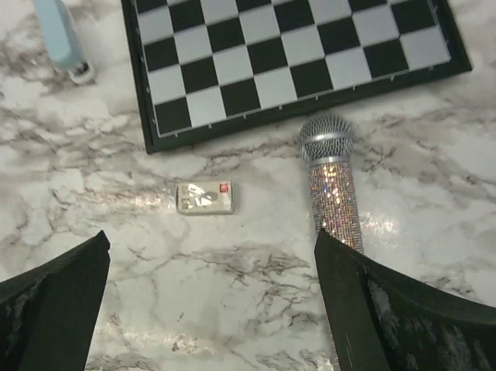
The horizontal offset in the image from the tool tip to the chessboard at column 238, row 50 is 0.021m to the right.
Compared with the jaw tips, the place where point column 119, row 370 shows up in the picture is lower.
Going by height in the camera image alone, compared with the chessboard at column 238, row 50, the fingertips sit lower.
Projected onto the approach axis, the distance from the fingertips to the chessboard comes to 0.268m.
